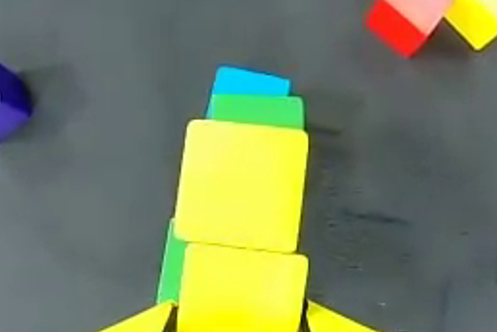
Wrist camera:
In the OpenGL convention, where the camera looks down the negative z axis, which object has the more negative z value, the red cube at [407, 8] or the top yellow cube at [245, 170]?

The red cube.

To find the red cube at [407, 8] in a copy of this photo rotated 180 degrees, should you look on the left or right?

Left.

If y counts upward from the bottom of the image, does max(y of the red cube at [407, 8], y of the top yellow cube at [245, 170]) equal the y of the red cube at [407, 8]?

Yes.

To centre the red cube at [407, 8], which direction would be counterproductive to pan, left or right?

Left.

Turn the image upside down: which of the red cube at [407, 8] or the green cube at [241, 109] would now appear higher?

The green cube.

